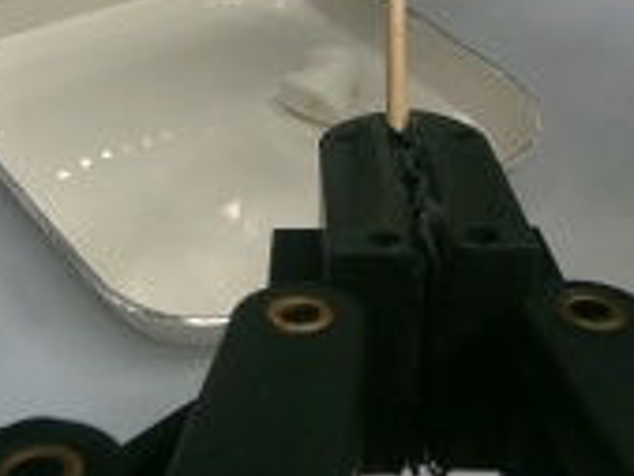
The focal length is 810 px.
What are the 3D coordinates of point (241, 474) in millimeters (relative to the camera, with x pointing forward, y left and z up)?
(57, 5, -16)

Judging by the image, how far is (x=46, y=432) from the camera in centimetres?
6.4

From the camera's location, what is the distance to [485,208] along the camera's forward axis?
8.6 cm

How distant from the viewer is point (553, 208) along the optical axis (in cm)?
24.8

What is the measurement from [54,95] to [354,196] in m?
0.178

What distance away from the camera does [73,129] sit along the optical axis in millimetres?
234

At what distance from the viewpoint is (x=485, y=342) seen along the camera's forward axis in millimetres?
81

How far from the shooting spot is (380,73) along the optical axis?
275mm

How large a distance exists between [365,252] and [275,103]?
0.184 metres

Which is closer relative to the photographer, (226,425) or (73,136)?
(226,425)

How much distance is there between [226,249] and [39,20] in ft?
0.365

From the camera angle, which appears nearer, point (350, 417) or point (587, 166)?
point (350, 417)

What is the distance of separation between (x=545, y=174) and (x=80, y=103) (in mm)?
146

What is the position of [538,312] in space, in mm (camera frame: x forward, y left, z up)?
(75, -20, -7)

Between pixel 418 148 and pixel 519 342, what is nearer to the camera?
pixel 519 342

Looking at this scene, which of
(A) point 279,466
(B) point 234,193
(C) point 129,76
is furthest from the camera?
(C) point 129,76

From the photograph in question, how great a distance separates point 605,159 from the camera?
0.884 ft

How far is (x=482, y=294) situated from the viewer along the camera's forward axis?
80mm

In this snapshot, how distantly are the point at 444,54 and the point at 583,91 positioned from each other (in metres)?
0.062

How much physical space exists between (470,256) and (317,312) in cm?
1.6

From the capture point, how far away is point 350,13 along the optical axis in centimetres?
28.6

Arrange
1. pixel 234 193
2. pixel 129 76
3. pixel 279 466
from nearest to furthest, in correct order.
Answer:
pixel 279 466
pixel 234 193
pixel 129 76

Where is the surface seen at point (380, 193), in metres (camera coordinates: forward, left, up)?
(0.091, -0.007, 0.005)
